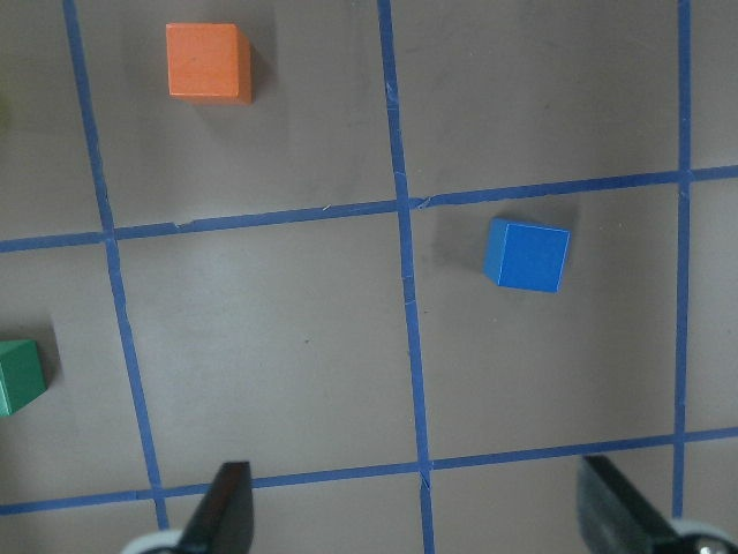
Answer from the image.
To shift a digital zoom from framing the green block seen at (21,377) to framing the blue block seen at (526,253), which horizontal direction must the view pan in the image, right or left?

Right

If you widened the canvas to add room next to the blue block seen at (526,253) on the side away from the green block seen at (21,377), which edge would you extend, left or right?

Right

